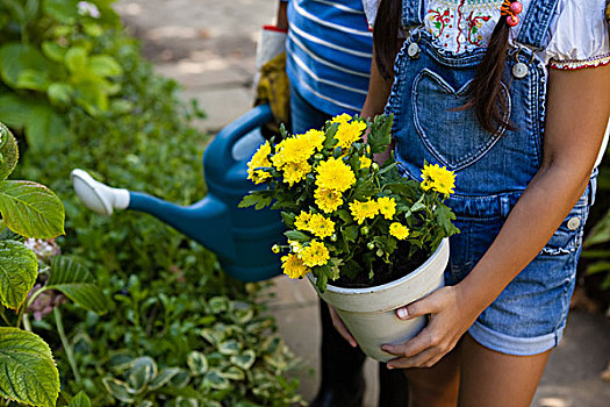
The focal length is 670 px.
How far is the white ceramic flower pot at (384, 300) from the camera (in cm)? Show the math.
Edges: (319, 295), (449, 242)
True span: about 23.8 cm
Span in pixels = sqrt((449 - 319)^2 + (295 - 242)^2) = 140 px
Distance = focal length * true span / span in pixels = 670 * 23.8 / 140 = 113.9 cm
